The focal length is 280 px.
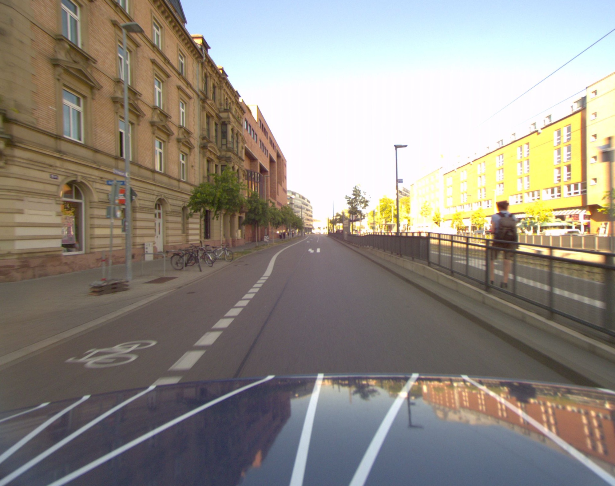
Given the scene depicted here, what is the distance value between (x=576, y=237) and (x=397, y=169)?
12.1 meters

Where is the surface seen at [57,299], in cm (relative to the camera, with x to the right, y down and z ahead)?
(-667, 149, 789)

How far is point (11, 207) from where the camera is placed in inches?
377

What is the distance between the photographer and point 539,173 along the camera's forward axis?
4229 cm

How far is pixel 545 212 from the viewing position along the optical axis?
114 ft

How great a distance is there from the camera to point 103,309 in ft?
22.3

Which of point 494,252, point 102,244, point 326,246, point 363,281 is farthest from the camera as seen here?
point 326,246

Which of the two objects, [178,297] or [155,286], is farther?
[155,286]

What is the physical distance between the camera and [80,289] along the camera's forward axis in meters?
9.12

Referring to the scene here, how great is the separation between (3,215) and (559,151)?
58.9 m

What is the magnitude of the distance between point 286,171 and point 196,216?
55.6 m

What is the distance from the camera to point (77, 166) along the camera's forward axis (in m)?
11.8

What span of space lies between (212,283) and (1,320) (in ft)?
15.9

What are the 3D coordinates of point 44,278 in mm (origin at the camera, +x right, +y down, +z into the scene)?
(-9335, 1245, 10504)

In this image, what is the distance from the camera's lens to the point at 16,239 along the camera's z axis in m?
9.72

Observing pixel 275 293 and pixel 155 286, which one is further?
pixel 155 286

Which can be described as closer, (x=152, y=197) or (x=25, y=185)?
(x=25, y=185)

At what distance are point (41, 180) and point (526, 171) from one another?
194 ft

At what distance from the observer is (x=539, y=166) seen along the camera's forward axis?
139 feet

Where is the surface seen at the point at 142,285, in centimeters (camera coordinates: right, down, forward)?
(-553, 140, 977)

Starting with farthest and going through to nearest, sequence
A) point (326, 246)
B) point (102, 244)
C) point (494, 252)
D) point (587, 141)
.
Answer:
point (587, 141), point (326, 246), point (102, 244), point (494, 252)

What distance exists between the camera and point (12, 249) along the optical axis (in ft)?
31.6

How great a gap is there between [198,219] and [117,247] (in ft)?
29.4
